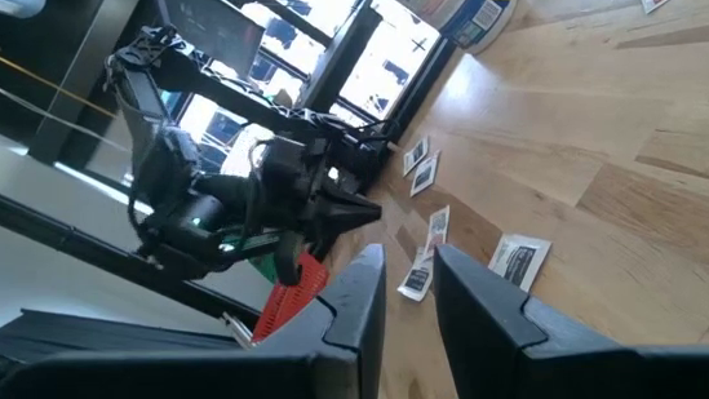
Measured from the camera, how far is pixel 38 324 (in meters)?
1.816

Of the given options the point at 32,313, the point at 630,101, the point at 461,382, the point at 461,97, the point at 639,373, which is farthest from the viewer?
the point at 32,313

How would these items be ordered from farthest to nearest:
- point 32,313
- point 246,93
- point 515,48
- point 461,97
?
point 32,313
point 246,93
point 461,97
point 515,48

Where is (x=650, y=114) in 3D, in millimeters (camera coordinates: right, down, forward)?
(197, -57, 267)

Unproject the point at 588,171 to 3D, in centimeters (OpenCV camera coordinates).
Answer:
(16.8, -2.0, 29.3)

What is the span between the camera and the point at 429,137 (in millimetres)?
607

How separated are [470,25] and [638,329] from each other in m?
0.461

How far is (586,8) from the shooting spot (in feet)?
1.303

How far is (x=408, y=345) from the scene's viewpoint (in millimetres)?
391

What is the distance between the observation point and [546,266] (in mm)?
286

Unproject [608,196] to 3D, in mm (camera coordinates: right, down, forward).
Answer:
(166, -2, 266)

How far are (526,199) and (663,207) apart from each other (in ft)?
0.386

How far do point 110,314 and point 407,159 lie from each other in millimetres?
2331

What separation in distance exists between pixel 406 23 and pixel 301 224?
2.794 metres

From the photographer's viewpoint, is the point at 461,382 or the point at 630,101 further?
the point at 630,101

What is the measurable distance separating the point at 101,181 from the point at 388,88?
1929 mm

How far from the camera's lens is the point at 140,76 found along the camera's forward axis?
543 mm

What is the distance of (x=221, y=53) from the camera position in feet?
3.835

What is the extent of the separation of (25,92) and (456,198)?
2.762 m

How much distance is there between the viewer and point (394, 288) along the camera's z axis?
18.53 inches

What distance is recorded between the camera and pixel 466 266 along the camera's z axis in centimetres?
8.8

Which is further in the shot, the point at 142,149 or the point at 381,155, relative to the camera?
the point at 381,155

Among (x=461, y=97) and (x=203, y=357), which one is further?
(x=461, y=97)
